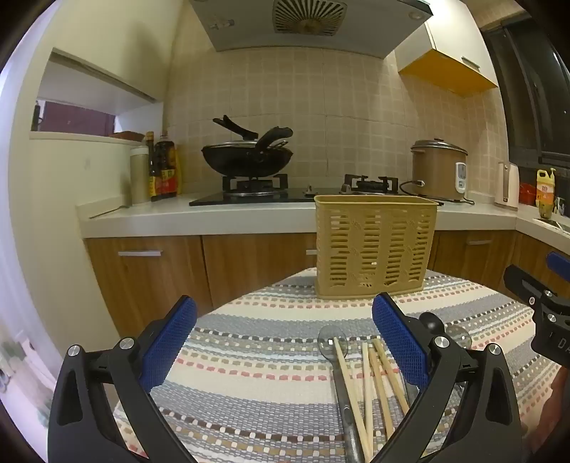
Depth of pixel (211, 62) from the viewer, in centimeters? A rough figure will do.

I'd say 81 cm.

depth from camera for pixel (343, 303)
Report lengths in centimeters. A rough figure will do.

That's 30 cm.

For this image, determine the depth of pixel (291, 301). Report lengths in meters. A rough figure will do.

Looks like 0.32 m.

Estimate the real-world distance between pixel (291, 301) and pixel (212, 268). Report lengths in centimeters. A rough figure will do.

Close to 24 cm.

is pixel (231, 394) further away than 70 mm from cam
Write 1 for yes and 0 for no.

1

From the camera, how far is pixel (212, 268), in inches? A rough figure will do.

I'd say 19 in.

